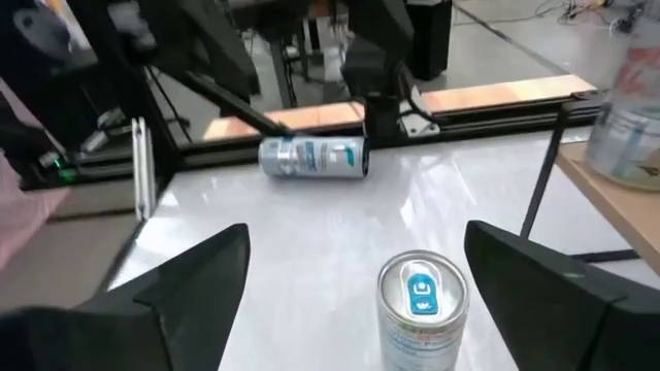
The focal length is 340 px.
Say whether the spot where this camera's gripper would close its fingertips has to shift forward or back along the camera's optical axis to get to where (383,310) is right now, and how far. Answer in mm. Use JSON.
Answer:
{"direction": "forward", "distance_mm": 76}

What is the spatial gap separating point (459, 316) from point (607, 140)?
0.473ft

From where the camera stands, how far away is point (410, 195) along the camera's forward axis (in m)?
0.453

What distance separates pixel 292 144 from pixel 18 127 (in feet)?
1.467

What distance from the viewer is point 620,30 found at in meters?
2.774

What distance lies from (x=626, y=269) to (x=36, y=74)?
103.54 inches

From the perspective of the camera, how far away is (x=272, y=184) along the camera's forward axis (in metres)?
0.517

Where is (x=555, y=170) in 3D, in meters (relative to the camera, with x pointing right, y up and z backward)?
(0.309, 0.019, -0.448)

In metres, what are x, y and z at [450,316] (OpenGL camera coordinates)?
(0.065, -0.071, -0.177)

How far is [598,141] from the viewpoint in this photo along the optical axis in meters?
0.212

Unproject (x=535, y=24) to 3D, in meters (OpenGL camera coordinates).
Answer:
(2.047, 1.571, -3.241)

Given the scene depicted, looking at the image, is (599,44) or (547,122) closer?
(547,122)

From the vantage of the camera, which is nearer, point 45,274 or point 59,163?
point 45,274

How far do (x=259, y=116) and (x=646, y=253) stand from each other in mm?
454

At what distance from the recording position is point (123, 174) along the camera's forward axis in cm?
57.8

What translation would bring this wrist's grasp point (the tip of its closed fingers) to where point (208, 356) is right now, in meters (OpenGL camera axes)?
(-0.038, -0.021, 0.033)

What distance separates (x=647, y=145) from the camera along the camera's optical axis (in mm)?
187

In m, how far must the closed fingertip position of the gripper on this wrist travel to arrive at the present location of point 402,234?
0.306

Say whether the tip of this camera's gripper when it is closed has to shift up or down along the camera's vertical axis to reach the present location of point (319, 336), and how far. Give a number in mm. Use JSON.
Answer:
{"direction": "down", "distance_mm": 127}

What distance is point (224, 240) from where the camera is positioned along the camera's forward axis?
8.8 centimetres

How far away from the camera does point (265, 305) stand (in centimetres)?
35.4

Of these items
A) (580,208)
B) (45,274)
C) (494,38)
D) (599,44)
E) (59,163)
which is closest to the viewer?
(580,208)

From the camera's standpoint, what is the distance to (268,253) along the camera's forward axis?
0.411m

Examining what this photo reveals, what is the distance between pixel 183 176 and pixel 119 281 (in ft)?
0.694

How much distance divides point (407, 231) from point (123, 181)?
49.5cm

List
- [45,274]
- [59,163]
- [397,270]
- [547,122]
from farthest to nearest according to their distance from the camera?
[59,163] → [547,122] → [45,274] → [397,270]

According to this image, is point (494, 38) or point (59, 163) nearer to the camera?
point (59, 163)
